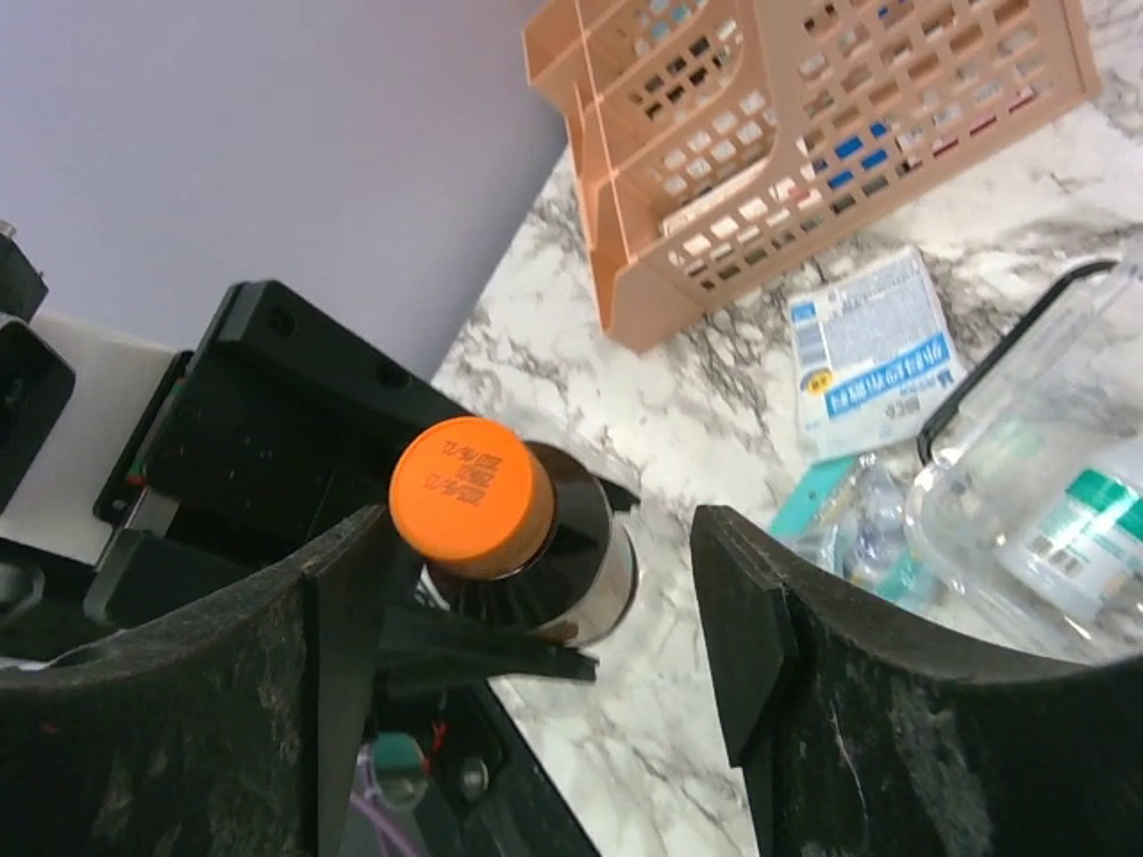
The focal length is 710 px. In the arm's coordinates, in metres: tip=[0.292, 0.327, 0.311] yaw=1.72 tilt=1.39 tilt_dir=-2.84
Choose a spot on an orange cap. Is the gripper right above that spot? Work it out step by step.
Orange cap: at (468, 493)
Spot straight below the gripper: (556, 522)
Gap right in the picture ≈ 0.006 m, after correcting for the viewing angle (in raw pixels, the point is left of the landing spot)
Gap up in the picture ≈ -0.004 m
Picture right, in the arm's axes = (cos(yaw), sin(yaw)) = (cos(1.72), sin(1.72)) = (-0.149, 0.989)
Picture up, in the arm's axes = (-sin(yaw), cos(yaw)) = (-0.989, -0.149)
Move = gap right · picture right + gap up · picture up = 0.006 · (-0.149, 0.989) + (-0.004) · (-0.989, -0.149) = (0.003, 0.007) m
Goal = tip + move = (0.292, 0.327) + (0.003, 0.007) = (0.295, 0.334) m
Distance to move = √(0.003² + 0.007²) = 0.008 m
Lined up (within 0.02 m)? 0.008 < 0.02, so yes
